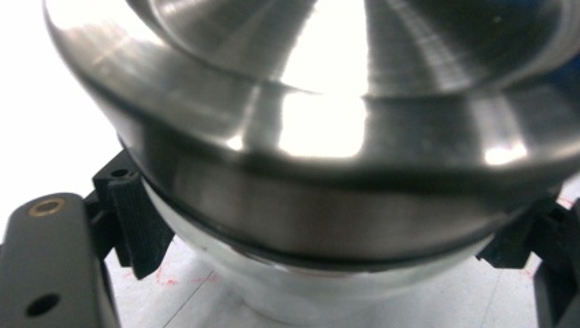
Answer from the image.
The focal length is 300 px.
**Question:** Would point x=44, y=176 be more than 12 in from the camera in this shot? (yes/no)
**Answer:** No

**Question:** Could you check which is nearer to the camera, point x=58, y=284 or point x=40, y=62?
**Answer:** Point x=58, y=284 is closest.

**Question:** Work out how far point x=22, y=67 is from the camera's viewpoint.
**Answer:** Roughly 7.0 in.

**Question:** Is the camera more than 7.2 in away from point x=122, y=164? (yes/no)
**Answer:** No

**Question:** Give me the range from the camera to point x=97, y=115.
**Answer:** It's about 6.3 in away.

**Question:** Quick one: depth of point x=81, y=123?
**Answer:** The camera is 6.2 in from point x=81, y=123.

